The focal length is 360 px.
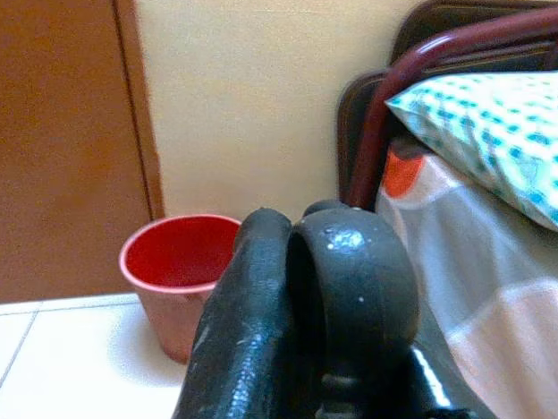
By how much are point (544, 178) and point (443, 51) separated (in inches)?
14.02

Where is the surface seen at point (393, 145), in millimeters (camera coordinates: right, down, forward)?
(219, -122, 682)

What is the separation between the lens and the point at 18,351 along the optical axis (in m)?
0.871

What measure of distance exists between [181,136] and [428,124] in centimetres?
49.9

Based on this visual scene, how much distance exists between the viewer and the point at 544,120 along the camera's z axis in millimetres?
436

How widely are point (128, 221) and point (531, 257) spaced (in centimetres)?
81.5

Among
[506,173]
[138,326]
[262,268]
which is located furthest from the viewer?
[138,326]

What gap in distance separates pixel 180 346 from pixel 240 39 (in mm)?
659

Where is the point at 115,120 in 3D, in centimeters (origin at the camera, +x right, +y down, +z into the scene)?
(-34.0, -18.6, 74.6)

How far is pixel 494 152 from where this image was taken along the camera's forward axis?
45.6cm

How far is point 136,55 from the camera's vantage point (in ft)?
2.225

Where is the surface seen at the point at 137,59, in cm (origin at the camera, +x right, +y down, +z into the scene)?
(-27.1, -28.7, 68.2)

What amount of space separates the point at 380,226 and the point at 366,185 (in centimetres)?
72.6

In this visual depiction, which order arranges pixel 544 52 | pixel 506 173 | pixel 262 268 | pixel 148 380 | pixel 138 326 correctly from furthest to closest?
pixel 138 326
pixel 148 380
pixel 544 52
pixel 506 173
pixel 262 268

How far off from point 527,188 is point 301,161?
1.683 ft

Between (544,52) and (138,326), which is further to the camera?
(138,326)

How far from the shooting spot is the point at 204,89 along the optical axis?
0.732 m

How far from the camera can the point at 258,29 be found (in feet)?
2.238

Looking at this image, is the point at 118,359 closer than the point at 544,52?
No

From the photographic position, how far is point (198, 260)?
0.925 meters

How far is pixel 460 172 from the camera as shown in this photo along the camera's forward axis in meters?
0.534

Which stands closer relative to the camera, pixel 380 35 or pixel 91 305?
pixel 380 35

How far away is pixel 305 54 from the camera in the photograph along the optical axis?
71.8 cm
